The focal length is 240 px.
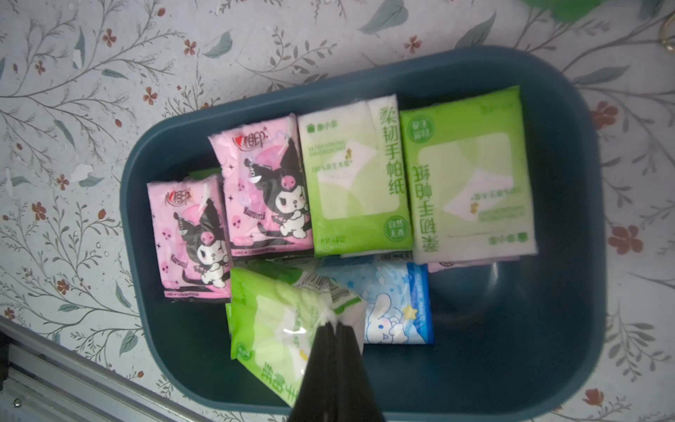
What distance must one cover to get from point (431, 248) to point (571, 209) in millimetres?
62

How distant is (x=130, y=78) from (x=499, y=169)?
0.294 m

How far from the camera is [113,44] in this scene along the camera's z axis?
0.695 feet

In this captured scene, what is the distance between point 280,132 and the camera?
12.5 cm

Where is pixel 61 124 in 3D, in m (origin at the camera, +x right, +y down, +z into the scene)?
(-0.268, -0.075, 0.231)

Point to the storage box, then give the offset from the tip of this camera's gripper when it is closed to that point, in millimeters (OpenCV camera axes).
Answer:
[547,328], offset (111, 9, 29)

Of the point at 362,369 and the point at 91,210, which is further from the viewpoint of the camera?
the point at 91,210

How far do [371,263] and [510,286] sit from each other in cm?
9.5

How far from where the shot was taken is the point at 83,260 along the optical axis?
0.791 feet

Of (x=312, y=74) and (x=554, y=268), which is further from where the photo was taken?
(x=312, y=74)

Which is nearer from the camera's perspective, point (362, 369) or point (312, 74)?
point (362, 369)

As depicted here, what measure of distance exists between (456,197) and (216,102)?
0.641ft

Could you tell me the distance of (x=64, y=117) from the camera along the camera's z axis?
9.04 inches

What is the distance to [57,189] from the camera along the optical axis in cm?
23.9

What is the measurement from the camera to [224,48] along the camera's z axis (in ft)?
0.631

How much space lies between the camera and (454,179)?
0.112 meters

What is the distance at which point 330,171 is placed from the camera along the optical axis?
12.3 centimetres

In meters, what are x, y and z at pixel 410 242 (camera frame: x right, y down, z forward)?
(0.038, 0.017, 0.119)
